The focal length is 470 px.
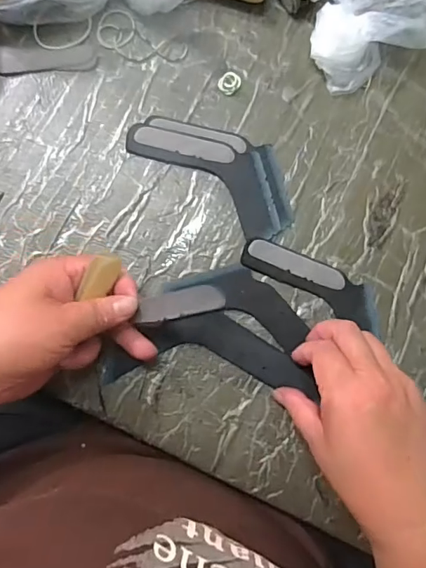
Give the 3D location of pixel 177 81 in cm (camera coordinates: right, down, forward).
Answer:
(-3.0, -17.5, 38.7)

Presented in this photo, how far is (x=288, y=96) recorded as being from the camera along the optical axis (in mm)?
394

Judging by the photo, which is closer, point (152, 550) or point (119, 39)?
point (152, 550)

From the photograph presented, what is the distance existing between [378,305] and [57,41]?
34.9 cm

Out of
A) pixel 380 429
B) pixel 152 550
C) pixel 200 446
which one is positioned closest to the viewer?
pixel 152 550

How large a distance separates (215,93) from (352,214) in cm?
15.7

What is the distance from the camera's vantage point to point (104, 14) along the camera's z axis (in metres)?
0.386

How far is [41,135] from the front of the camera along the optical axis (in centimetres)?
37.9

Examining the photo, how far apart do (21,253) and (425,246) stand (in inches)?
12.99

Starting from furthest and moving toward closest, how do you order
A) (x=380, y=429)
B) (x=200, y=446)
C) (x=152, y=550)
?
(x=200, y=446), (x=380, y=429), (x=152, y=550)

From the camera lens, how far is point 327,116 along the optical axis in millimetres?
396

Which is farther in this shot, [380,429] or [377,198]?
[377,198]

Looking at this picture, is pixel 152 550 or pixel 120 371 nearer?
pixel 152 550

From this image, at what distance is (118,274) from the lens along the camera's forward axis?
33.0 centimetres

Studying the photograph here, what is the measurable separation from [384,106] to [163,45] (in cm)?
20.4

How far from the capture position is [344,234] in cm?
39.1

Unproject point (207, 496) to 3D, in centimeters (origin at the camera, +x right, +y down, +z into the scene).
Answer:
(-0.4, 15.6, 37.5)

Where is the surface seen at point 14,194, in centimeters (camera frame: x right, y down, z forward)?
(-15.8, -7.2, 37.5)

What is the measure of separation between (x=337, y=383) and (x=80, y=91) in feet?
0.998

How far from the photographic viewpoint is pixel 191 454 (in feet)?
1.211

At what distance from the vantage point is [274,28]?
397mm

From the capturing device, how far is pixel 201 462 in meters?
0.370

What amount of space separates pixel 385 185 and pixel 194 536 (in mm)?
297
